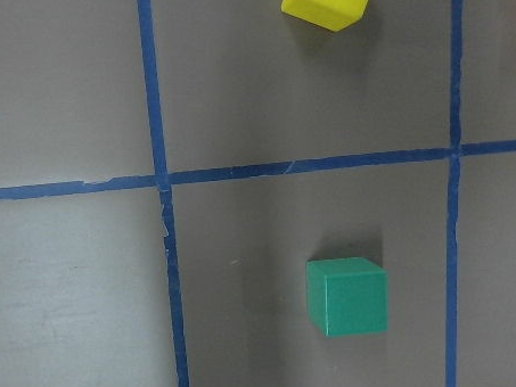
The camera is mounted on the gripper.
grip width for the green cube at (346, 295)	6 centimeters
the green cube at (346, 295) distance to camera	40 centimeters
